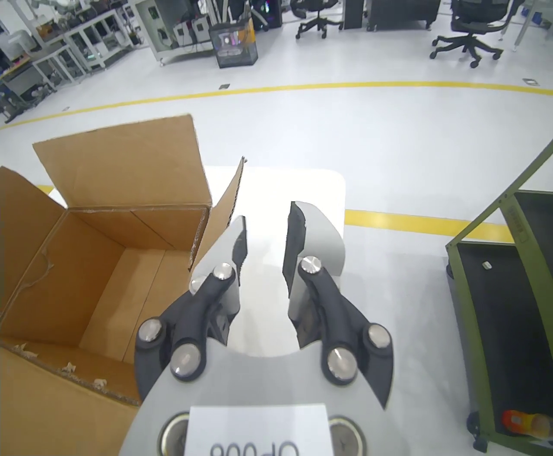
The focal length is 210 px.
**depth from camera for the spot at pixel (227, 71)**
258.4 cm

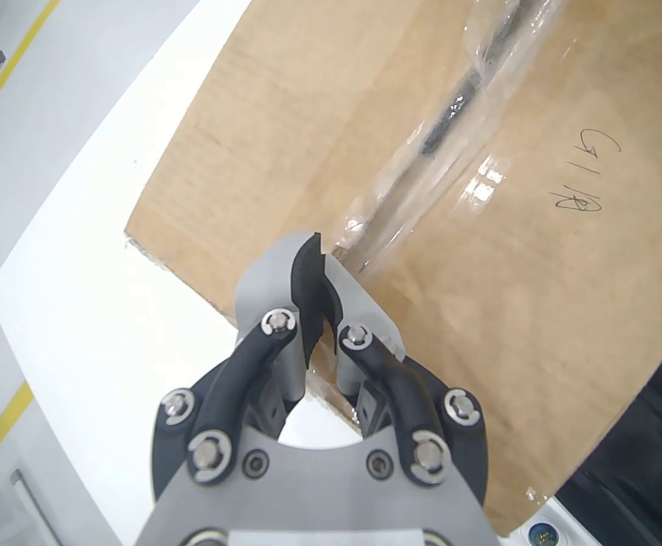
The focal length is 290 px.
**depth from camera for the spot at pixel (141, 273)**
35.5 cm

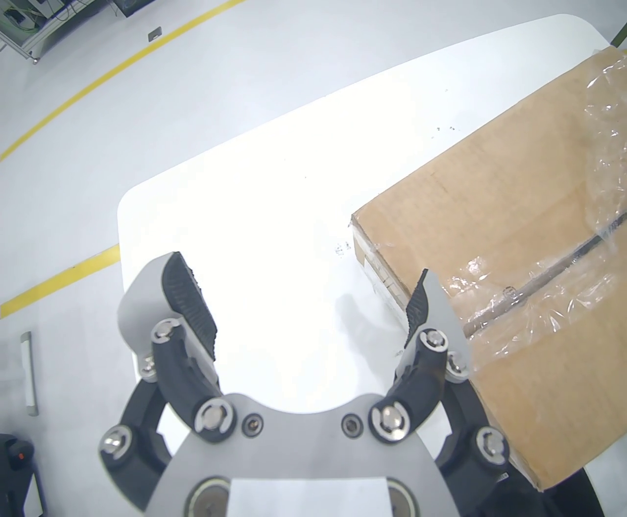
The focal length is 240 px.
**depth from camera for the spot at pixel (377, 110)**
38.8 cm

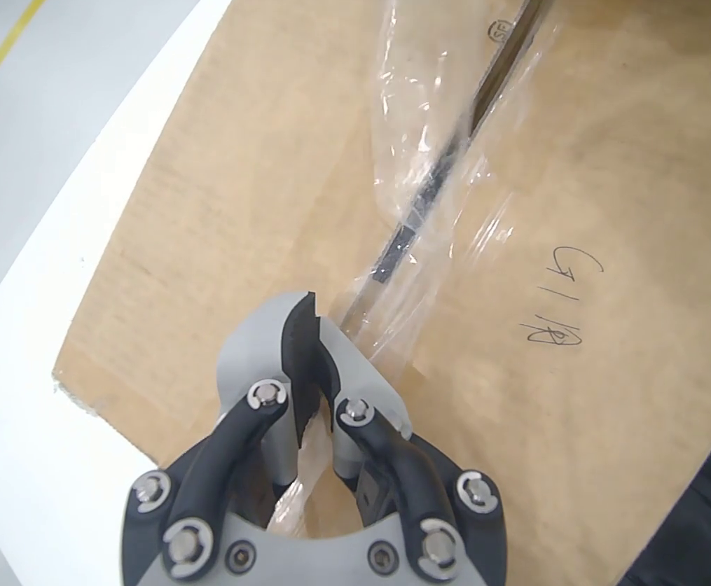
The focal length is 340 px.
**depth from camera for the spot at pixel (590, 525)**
10.6 cm

